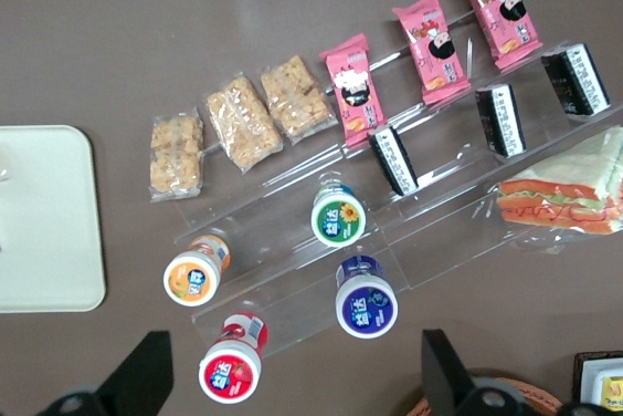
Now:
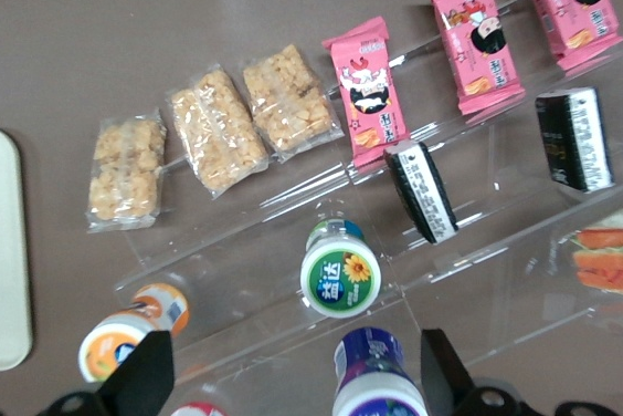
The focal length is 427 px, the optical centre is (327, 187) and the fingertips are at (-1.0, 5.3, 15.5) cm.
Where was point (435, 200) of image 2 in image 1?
[402, 166]
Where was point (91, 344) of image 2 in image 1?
[171, 271]
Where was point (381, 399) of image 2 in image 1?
[365, 288]
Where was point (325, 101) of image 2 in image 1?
[323, 98]
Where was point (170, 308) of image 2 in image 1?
[218, 250]
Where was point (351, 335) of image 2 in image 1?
[347, 260]
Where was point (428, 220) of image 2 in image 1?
[397, 180]
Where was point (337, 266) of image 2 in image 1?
[335, 212]
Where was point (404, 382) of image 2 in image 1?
[380, 279]
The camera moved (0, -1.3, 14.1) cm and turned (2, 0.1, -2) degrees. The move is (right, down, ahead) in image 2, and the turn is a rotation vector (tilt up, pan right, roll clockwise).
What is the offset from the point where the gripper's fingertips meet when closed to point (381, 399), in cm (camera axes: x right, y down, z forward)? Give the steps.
In image 1: (365, 288)
Lens distortion: small
With the camera's turn undone = (365, 288) rotated by (-2, -0.1, 2) degrees = (361, 305)
Disparity in y = 305 − 399 = -94 px
Pixels from centre = 305 − 187 = 118 px
Depth = (focal length × move down − pixels from centre × move ahead) / disparity = (427 × (-1.3) − 118 × 14.1) / (-94) = (-555.1 − 1663.8) / (-94) = -2218.9 / (-94) = 23.6 cm
Right of the camera = (x − centre x) × depth / focal length = (381 − 327) × 23.6 / 427 = 3.0 cm
Down from the camera = (y − centre y) × depth / focal length = (399 − 187) × 23.6 / 427 = 11.7 cm
Offset = (right, down, depth) − fingertips = (3.0, 11.7, 23.6) − (-1.0, 5.3, 15.5) = (4.0, 6.4, 8.1) cm
Would the fingertips close on that exact spot? no
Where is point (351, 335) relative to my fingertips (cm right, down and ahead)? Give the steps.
In image 1: (347, 260)
Lens distortion: small
With the camera's turn undone = (347, 260) rotated by (-2, -0.1, 2) degrees = (344, 276)
Disparity in y = 276 − 335 = -59 px
Pixels from centre = 276 − 187 = 89 px
Depth = (focal length × move down − pixels from centre × move ahead) / disparity = (427 × (-1.3) − 89 × 14.1) / (-59) = (-555.1 − 1254.9) / (-59) = -1810 / (-59) = 30.7 cm
Right of the camera = (x − centre x) × depth / focal length = (351 − 327) × 30.7 / 427 = 1.7 cm
Down from the camera = (y − centre y) × depth / focal length = (335 − 187) × 30.7 / 427 = 10.6 cm
Offset = (right, down, depth) − fingertips = (1.7, 10.6, 30.7) − (-1.0, 5.3, 15.5) = (2.7, 5.3, 15.2) cm
Would the fingertips close on that exact spot? no
